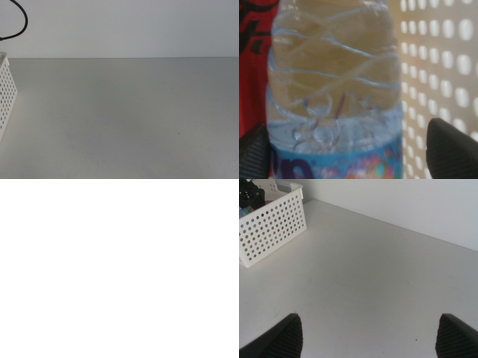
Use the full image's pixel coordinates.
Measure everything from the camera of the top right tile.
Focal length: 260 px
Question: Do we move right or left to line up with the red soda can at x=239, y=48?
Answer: Left.

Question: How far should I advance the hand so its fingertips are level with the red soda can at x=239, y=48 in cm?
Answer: 3.2 cm.

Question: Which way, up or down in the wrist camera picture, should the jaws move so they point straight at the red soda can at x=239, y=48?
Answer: Up.

